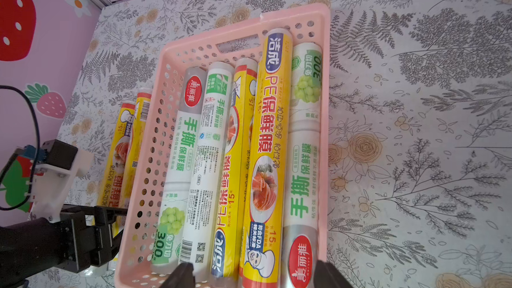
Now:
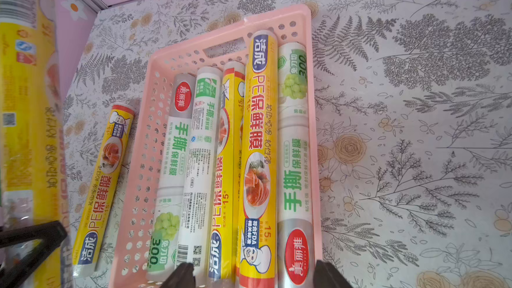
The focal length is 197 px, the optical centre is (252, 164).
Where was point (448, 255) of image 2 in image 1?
[469, 256]
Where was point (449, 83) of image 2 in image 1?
[469, 80]
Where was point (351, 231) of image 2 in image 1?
[367, 232]
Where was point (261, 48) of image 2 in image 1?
[275, 47]
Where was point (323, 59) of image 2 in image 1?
[337, 56]
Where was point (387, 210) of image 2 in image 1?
[404, 211]
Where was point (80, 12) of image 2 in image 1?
[84, 8]
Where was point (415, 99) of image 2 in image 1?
[433, 97]
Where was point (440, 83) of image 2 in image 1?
[459, 81]
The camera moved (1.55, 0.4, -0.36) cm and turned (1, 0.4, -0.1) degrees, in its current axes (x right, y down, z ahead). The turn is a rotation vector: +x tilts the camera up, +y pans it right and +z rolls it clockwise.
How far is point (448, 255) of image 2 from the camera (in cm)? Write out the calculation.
In image 1: (469, 256)
Lens distortion: small, but non-square pixels can throw off triangulation
Depth by eye ~ 20.5 cm
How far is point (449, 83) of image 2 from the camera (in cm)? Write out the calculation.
In image 1: (469, 80)
Lens distortion: small, but non-square pixels can throw off triangulation
Depth by eye ~ 24.0 cm
